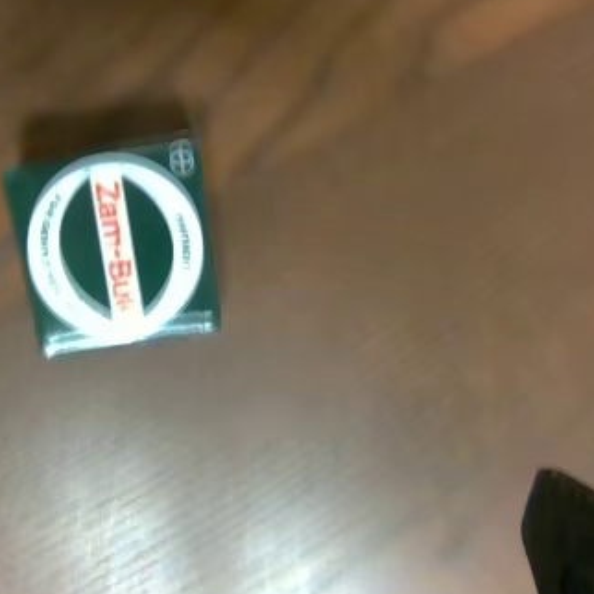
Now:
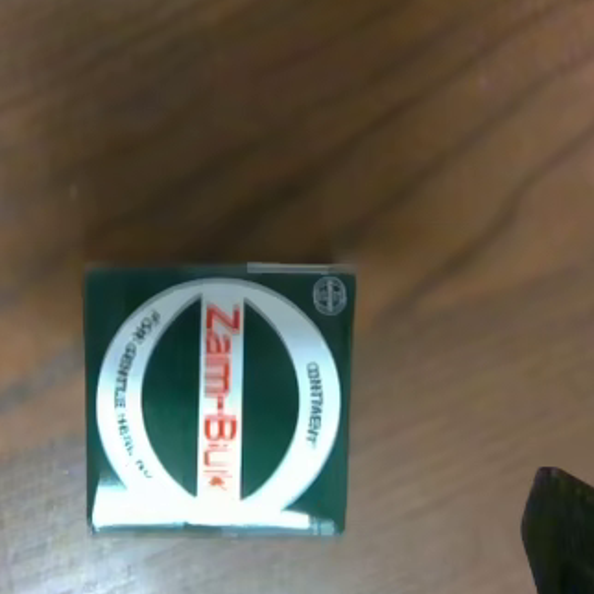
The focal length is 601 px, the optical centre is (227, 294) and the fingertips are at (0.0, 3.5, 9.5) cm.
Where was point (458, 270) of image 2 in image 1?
[290, 127]
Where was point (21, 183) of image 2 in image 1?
out of view
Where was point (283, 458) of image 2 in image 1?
[168, 282]
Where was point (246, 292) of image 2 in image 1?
[121, 168]
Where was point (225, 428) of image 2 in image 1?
[124, 269]
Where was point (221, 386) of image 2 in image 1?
[115, 239]
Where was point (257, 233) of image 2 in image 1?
[131, 122]
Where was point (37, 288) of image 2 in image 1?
out of view
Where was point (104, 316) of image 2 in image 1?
[21, 205]
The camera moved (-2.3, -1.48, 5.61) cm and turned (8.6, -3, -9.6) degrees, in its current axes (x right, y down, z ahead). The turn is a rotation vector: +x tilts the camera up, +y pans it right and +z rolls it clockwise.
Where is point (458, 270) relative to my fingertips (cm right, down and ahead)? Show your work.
Match in image 1: (290, 127)
Lens distortion: small
With the camera's turn undone = (290, 127) rotated by (-8.6, 3, 9.6) degrees = (339, 235)
Parallax in x = 339 - 458 = -119 px
Pixels from centre = 339 - 227 = 112 px
Depth = (focal length * move right - pixels from centre * move ahead) / parallax = (601 * (-2.3) - 112 * 5.61) / (-119) = (-1382.3 - 628.32) / (-119) = -2010.62 / (-119) = 16.9 cm
Right of the camera = (x - centre x) * depth / focal length = (458 - 227) * 16.9 / 601 = 6.5 cm
Down from the camera = (y - centre y) * depth / focal length = (270 - 294) * 16.9 / 601 = -0.7 cm
From the fingertips = (right, down, depth) - fingertips = (6.5, -0.7, 16.9) - (0.0, 3.5, 9.5) = (6.5, -4.2, 7.4) cm
Between the fingers? no
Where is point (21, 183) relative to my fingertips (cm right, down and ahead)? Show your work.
Match in image 1: out of view, so can't triangulate
Depth: about 16.3 cm
Right of the camera = (x - centre x) * depth / focal length = (21 - 227) * 16.3 / 601 = -5.6 cm
Down from the camera = (y - centre y) * depth / focal length = (183 - 294) * 16.3 / 601 = -3.0 cm
From the fingertips = (right, down, depth) - fingertips = (-5.6, -3.0, 16.3) - (0.0, 3.5, 9.5) = (-5.6, -6.5, 6.8) cm
Between the fingers? no
